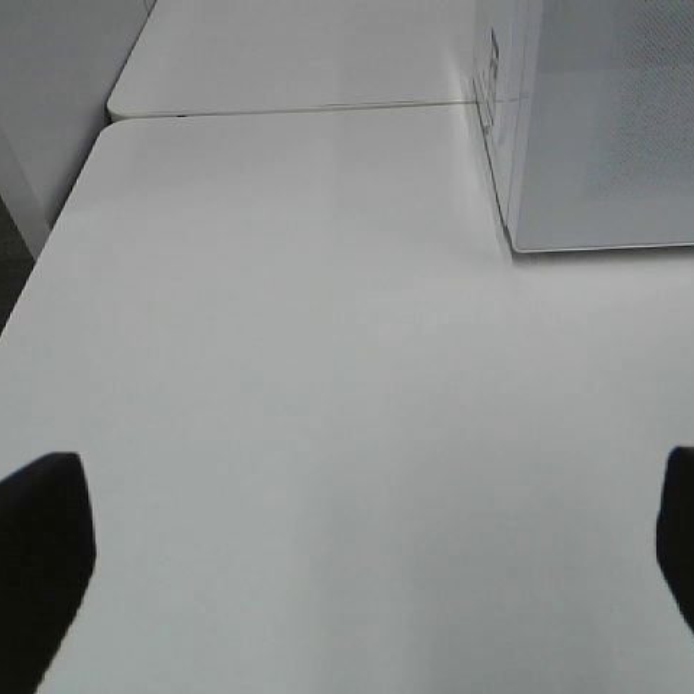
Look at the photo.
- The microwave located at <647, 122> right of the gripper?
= Yes.
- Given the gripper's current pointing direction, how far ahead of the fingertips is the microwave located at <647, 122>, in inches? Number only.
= 14.2
